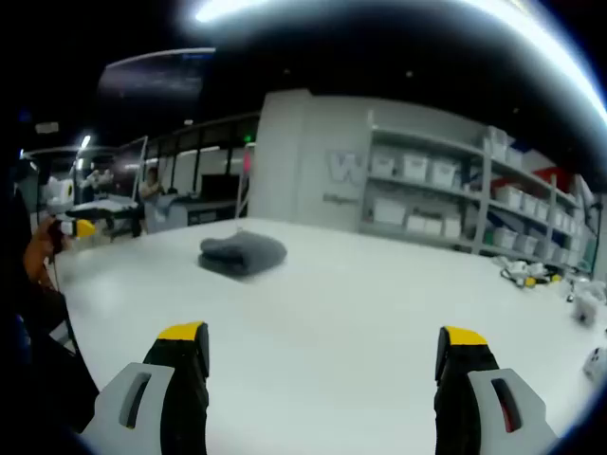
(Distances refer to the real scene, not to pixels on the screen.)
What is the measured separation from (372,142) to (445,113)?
135.9cm

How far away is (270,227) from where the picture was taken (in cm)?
103.4

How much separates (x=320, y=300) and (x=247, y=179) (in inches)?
109.02

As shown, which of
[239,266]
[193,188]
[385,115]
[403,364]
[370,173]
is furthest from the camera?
[193,188]

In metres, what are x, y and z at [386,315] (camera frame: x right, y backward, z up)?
(0.128, -0.334, -0.145)

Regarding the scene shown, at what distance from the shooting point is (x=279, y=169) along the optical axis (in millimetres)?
2716

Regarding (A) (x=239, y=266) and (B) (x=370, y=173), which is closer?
(A) (x=239, y=266)

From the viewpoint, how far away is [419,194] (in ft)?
8.13

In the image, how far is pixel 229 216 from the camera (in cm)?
269.3

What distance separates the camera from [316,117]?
2.65 metres

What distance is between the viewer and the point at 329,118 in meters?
2.62

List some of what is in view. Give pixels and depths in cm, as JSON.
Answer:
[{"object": "white table", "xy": [360, 313], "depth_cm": 33.8}, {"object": "dark grey folded towel", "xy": [243, 254], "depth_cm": 40.1}]

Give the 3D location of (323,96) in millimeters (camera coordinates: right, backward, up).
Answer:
(110, -2562, 2156)

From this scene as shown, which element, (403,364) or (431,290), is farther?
(431,290)

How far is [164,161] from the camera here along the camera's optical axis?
3.99m

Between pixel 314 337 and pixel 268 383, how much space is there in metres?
0.10

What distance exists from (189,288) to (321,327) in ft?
0.85

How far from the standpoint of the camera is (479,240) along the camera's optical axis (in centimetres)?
177.6
